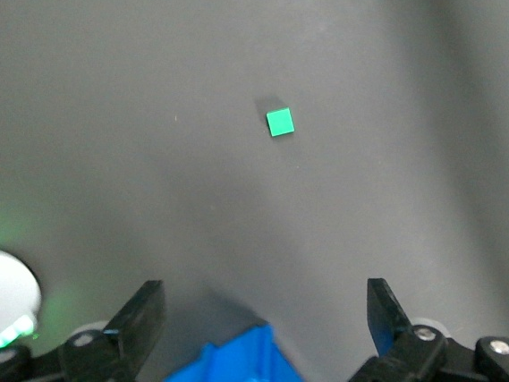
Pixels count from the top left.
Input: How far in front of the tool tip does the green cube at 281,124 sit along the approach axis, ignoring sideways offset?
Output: 37.3 cm
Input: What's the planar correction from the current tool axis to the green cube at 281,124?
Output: 0.2 cm to the left / 10.0 cm up
